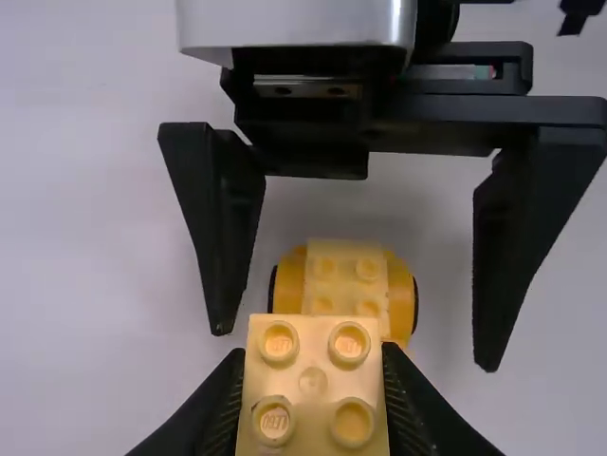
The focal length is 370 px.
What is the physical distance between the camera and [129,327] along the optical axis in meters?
0.17

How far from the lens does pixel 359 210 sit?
21.1 cm

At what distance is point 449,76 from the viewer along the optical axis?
0.11 metres

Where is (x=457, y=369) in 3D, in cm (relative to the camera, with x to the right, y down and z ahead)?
(6.4, 6.0, 16.1)

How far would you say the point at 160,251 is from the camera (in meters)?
0.20

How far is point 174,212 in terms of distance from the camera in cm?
21.0

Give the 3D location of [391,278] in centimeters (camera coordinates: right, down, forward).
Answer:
(3.1, 1.9, 14.6)

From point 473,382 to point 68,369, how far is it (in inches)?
6.93

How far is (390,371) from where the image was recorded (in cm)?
7.7

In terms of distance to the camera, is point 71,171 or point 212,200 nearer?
point 212,200

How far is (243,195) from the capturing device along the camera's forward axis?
149 mm

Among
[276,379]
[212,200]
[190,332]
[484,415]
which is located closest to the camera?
[276,379]

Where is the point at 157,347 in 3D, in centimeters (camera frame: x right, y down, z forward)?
(-6.9, 5.2, 16.6)

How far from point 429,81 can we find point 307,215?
109 millimetres

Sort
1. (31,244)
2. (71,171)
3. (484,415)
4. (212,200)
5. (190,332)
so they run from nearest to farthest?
1. (212,200)
2. (484,415)
3. (190,332)
4. (31,244)
5. (71,171)

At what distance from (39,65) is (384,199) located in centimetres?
29.9

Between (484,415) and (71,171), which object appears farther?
(71,171)

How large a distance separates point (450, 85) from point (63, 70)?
0.31m

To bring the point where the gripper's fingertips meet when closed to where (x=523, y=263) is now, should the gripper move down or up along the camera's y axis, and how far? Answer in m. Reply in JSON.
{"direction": "up", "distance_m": 0.025}

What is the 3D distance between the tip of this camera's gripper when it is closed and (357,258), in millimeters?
57

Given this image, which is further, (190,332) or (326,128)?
(190,332)

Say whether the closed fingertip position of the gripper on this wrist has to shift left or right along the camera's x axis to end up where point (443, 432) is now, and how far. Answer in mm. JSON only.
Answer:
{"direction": "right", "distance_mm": 19}

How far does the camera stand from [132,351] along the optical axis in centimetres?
16.5

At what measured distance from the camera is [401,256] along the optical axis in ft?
0.64

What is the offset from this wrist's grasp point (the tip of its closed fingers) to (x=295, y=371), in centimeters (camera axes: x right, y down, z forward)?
(-0.4, -0.3, -1.1)

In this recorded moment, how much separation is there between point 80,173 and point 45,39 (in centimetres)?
18.3

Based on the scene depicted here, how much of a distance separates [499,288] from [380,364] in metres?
0.06
